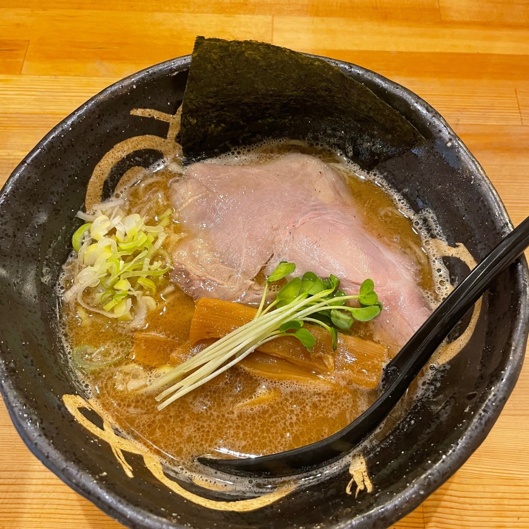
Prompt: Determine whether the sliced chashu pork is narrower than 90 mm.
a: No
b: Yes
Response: b

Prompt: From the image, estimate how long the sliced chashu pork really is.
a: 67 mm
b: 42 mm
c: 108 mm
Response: c

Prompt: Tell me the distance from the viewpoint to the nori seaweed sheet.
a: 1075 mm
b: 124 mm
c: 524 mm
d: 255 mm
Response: d

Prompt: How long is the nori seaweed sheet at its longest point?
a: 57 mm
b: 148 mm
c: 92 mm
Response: c

